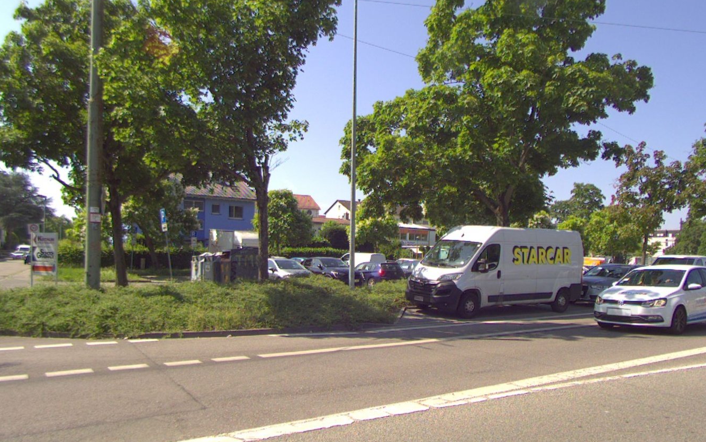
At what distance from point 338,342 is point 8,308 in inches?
258

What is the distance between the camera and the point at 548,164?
76.5 feet

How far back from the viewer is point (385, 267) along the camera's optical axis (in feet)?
82.1

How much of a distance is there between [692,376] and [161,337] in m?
7.88

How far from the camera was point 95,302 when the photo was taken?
383 inches

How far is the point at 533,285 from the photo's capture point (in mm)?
15617

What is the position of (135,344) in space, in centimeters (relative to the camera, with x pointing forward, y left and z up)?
(807, 348, -188)

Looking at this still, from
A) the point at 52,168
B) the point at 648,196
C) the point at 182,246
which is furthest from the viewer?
the point at 182,246

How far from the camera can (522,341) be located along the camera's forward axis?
9109 mm

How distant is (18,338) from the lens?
27.9ft

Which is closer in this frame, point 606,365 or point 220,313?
point 606,365

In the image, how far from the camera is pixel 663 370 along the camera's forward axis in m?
6.89

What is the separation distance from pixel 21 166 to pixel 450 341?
556 inches

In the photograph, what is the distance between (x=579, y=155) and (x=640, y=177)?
15.1 feet

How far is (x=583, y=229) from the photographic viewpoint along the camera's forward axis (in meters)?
71.7

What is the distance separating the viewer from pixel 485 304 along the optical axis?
16.3 m

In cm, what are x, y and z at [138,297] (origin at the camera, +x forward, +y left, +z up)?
(1060, 446, -153)

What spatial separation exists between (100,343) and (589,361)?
7353 millimetres

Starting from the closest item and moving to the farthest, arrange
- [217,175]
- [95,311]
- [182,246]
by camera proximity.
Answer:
[95,311], [217,175], [182,246]

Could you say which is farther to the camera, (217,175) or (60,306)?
(217,175)

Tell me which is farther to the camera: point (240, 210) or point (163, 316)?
point (240, 210)

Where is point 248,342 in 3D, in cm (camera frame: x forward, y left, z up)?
(868, 178, -197)

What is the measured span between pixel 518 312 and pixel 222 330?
863 cm
